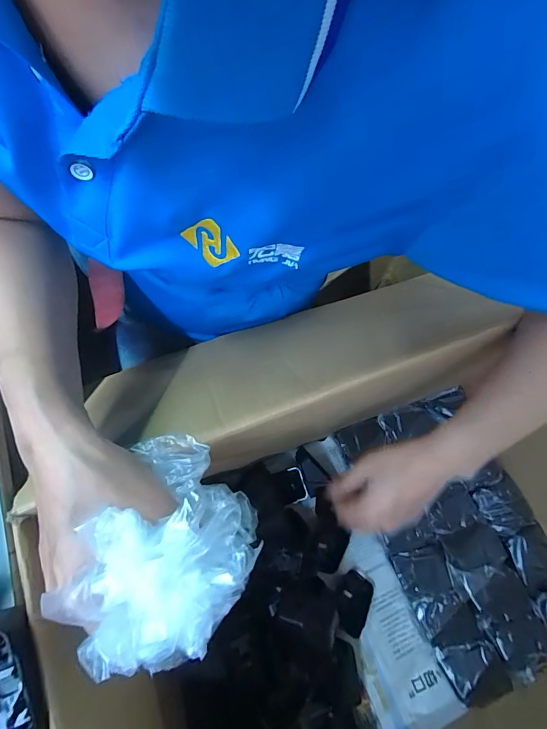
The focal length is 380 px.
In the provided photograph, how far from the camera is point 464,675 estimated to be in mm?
441

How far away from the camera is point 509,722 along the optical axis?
43.8 centimetres

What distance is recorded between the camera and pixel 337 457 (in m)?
0.557

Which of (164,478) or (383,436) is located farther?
(383,436)

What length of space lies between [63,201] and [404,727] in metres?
0.653

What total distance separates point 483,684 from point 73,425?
21.31 inches

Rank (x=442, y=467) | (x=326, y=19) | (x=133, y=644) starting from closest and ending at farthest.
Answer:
(x=326, y=19), (x=133, y=644), (x=442, y=467)

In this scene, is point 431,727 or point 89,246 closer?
point 89,246

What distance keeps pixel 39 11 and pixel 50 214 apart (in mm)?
104

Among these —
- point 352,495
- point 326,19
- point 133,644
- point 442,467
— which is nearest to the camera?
point 326,19

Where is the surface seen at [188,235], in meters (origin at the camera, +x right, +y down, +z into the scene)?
(-0.045, -0.068, 0.198)

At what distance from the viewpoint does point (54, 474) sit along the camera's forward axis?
203mm

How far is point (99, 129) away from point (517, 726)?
0.675m

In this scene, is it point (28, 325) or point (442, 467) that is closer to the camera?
point (28, 325)

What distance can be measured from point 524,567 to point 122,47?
643mm

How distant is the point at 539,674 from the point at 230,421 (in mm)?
508

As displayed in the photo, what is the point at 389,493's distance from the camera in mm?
371

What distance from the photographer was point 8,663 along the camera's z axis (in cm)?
21.2

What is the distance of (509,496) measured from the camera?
521mm

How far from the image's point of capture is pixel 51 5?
0.137 m

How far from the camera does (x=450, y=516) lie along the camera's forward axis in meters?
0.510

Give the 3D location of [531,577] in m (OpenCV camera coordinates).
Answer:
(0.334, 0.275, 0.487)

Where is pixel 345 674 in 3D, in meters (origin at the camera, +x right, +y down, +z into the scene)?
(0.086, 0.369, 0.449)
